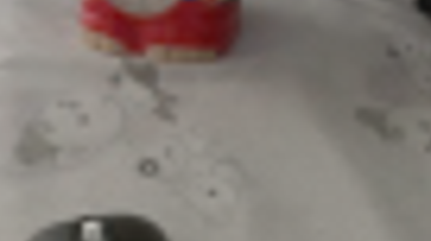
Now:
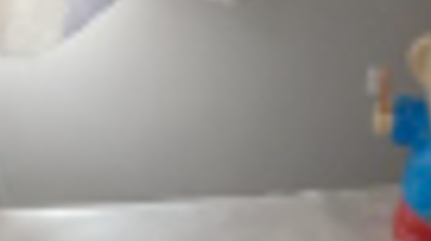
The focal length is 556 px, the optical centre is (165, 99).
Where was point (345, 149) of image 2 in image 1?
hidden
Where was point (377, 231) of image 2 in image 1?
[66, 20]
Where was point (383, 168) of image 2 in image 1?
hidden
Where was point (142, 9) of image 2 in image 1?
out of view
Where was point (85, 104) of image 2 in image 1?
out of view
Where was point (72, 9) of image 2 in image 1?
out of view
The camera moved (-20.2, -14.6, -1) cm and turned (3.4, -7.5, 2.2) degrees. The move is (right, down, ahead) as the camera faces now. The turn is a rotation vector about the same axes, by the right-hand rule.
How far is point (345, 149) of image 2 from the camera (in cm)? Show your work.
Match in image 1: hidden, so can't triangulate
Depth ≈ 74.9 cm
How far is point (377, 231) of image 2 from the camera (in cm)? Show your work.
Match in image 1: (66, 20)
Lens distortion: too large to triangulate
Depth ≈ 43.9 cm
